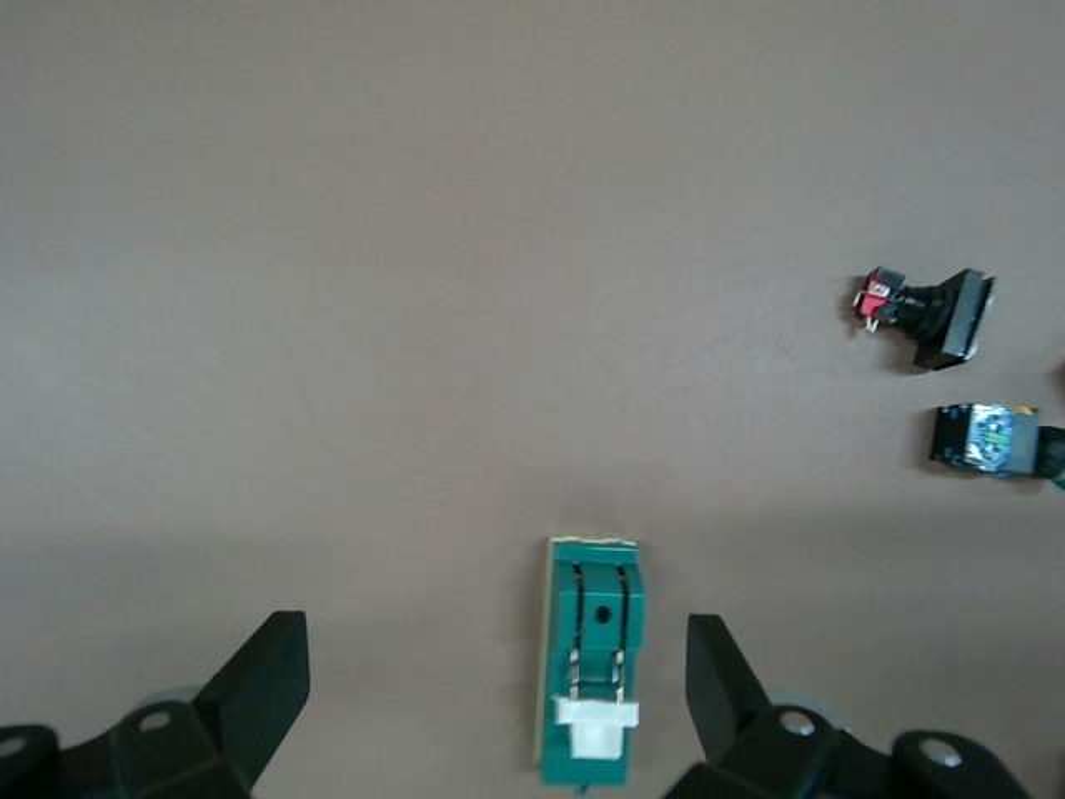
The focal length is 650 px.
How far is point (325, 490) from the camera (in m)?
0.339
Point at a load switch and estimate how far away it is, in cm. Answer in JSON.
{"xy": [591, 666], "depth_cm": 30.9}
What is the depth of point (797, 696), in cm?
35.9
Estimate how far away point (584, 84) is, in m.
0.364
